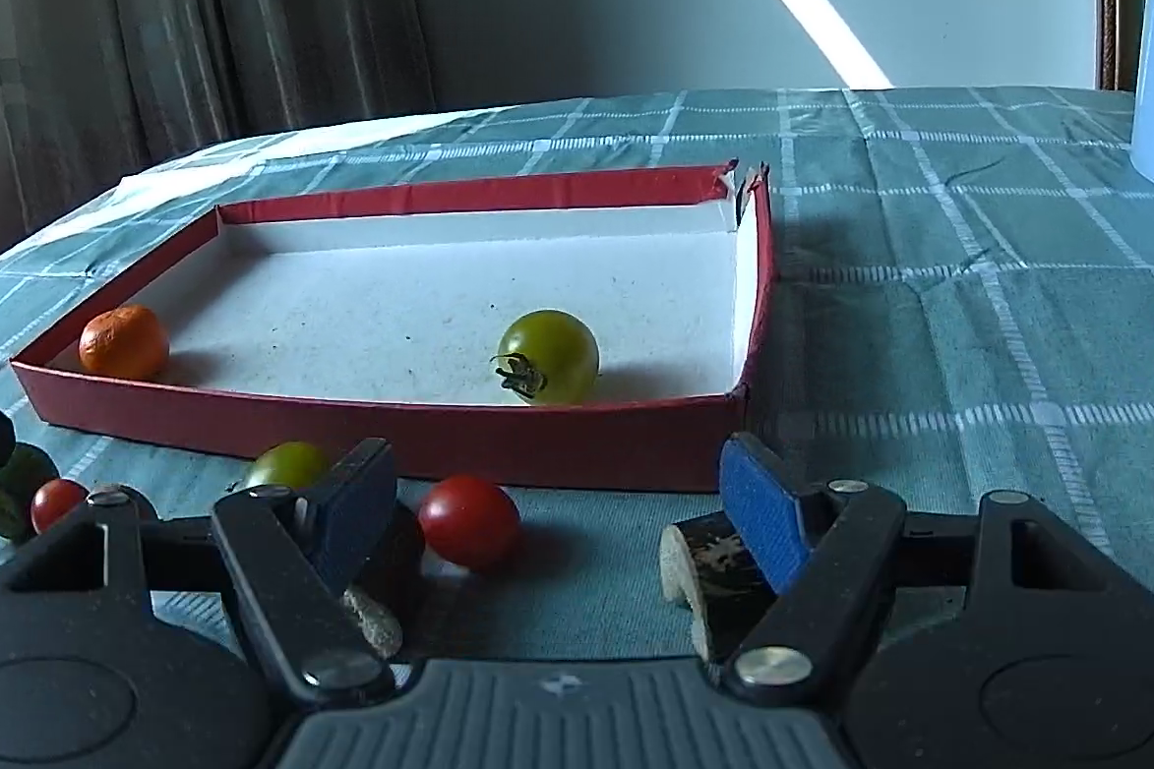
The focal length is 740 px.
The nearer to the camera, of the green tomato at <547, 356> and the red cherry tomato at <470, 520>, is the red cherry tomato.
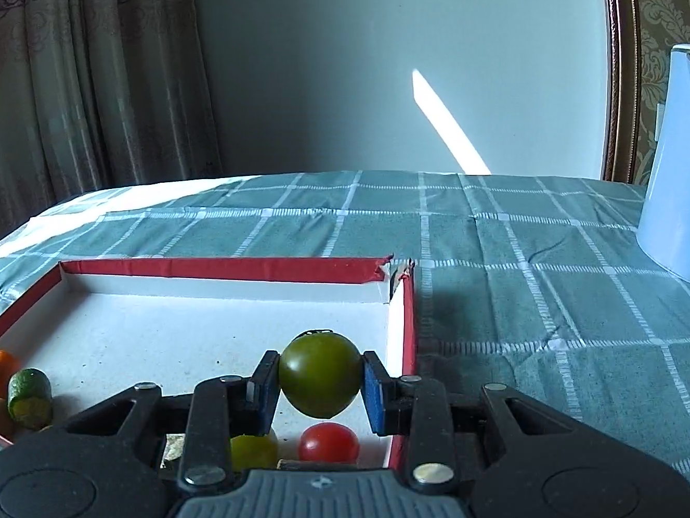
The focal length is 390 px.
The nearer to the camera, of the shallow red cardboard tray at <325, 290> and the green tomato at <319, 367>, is the green tomato.
